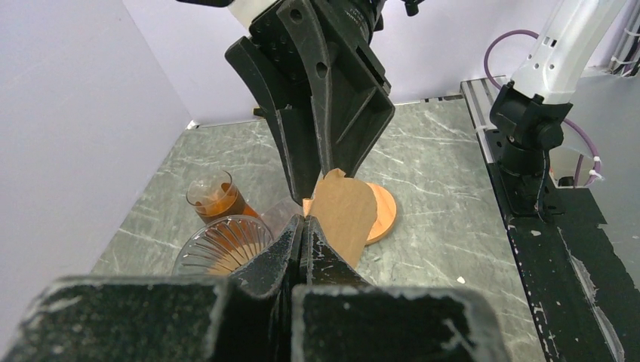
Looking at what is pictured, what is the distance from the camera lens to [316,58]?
0.619 ft

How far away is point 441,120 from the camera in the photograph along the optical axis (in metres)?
0.672

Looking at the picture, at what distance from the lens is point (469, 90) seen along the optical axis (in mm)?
718

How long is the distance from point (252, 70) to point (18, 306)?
0.548 metres

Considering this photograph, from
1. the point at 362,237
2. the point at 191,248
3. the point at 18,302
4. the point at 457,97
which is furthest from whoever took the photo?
the point at 457,97

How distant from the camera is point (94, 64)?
0.629 meters

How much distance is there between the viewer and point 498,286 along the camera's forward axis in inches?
16.47

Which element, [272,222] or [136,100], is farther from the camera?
[136,100]

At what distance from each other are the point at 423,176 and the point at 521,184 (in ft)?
0.496

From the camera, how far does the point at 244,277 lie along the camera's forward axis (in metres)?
0.077

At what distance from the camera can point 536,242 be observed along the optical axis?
0.446 m

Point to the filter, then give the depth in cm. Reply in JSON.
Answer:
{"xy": [344, 212], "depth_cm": 18.0}

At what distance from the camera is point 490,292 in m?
0.415

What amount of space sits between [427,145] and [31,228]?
688mm

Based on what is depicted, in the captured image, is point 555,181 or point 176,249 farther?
point 176,249

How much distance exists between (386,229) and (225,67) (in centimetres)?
56.9

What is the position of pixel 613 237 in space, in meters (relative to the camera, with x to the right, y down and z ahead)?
(0.389, 0.073, 0.426)

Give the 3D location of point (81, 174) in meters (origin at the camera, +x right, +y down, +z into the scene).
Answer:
(-0.436, -0.016, 0.591)
